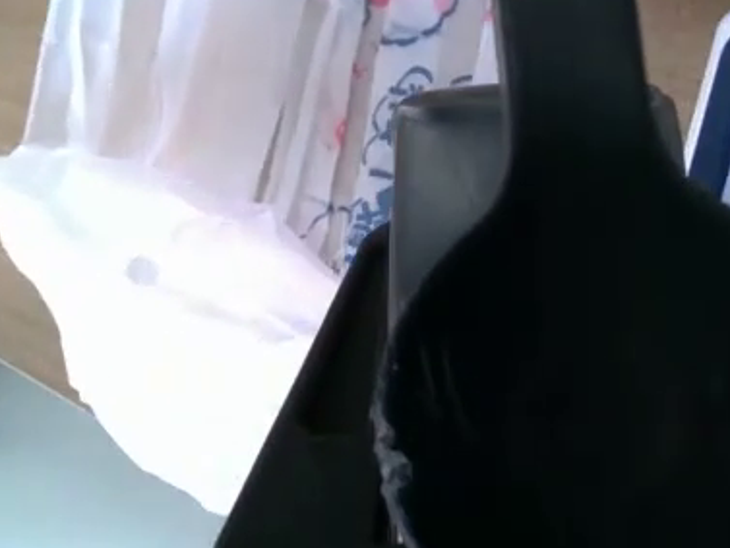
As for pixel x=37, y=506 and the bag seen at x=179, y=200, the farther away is pixel x=37, y=506.
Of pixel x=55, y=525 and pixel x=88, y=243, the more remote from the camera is pixel x=55, y=525.
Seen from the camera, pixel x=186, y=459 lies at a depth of 27 centimeters.
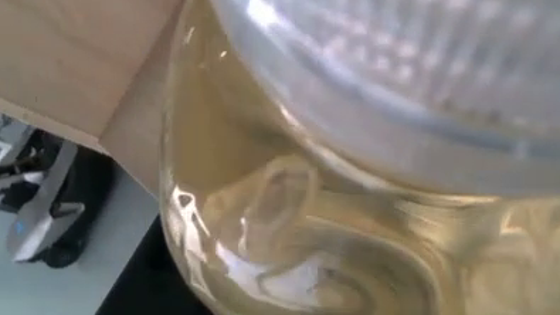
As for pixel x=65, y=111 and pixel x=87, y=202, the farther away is pixel x=87, y=202.
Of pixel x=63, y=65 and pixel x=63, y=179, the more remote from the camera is pixel x=63, y=179.
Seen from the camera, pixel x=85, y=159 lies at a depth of 181 centimeters.
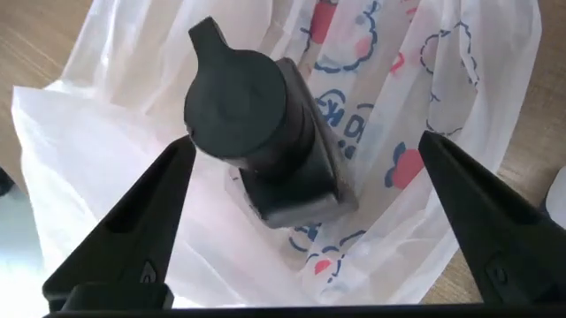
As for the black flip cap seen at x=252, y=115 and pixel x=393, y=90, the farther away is pixel x=393, y=90.
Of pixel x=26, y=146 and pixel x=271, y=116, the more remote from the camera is pixel x=26, y=146.
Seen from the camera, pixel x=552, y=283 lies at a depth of 6 centimeters.
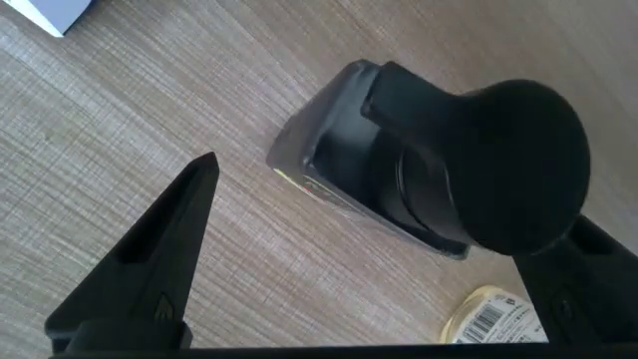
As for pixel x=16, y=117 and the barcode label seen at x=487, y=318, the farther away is the barcode label seen at x=487, y=318.
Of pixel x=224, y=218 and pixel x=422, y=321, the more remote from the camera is pixel x=422, y=321.
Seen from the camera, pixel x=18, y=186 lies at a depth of 15 centimeters.
